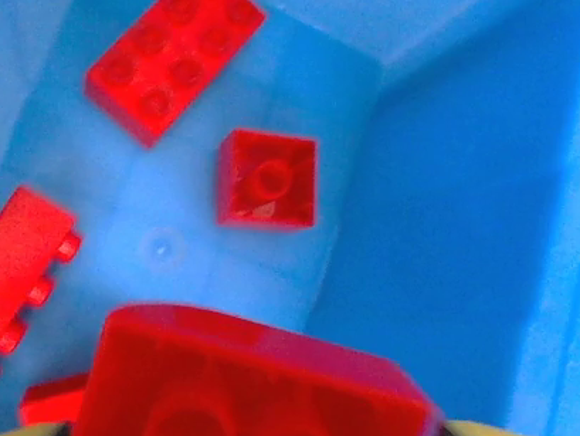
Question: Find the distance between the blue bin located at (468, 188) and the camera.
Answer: about 15.8 centimetres

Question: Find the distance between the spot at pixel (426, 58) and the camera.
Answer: about 21.4 centimetres

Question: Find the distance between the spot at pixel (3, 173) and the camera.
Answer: about 18.1 centimetres

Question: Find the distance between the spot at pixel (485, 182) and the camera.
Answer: about 15.2 centimetres

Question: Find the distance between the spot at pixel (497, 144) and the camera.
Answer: about 15.4 centimetres

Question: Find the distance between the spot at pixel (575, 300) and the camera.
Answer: about 12.5 centimetres

